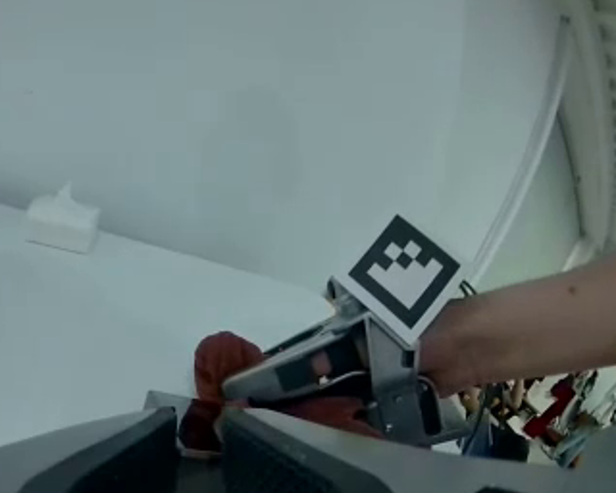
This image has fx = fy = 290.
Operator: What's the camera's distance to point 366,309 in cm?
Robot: 18.9
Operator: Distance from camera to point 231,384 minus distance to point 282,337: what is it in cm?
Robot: -21.2
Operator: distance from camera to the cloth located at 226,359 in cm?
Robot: 21.7
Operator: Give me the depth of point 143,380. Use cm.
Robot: 20.9
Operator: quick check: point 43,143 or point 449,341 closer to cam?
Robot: point 449,341
